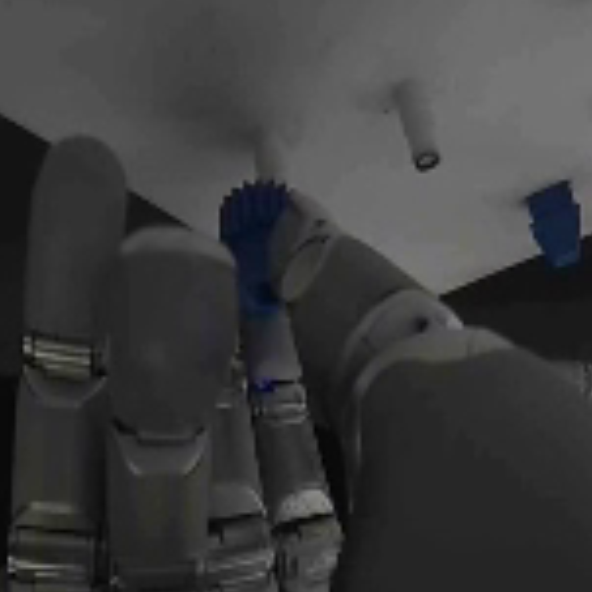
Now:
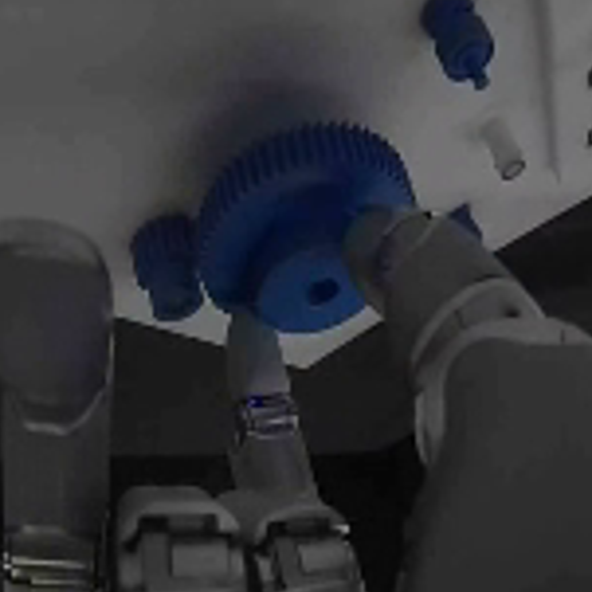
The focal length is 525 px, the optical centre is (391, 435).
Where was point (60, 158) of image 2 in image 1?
[178, 0]
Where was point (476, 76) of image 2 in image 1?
out of view
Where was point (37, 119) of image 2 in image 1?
out of view
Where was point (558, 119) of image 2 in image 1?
out of view
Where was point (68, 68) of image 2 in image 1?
out of view
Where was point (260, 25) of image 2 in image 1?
out of view
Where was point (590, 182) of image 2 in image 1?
out of view
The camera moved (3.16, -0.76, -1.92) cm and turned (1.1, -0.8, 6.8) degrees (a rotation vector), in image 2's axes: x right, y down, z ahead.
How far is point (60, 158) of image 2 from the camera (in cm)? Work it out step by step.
Same point in image 1: (178, 0)
Lens distortion: too large to triangulate
Depth ≈ 10.5 cm
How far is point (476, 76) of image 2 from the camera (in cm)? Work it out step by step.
Same point in image 1: out of view, so can't triangulate
Depth ≈ 11.6 cm
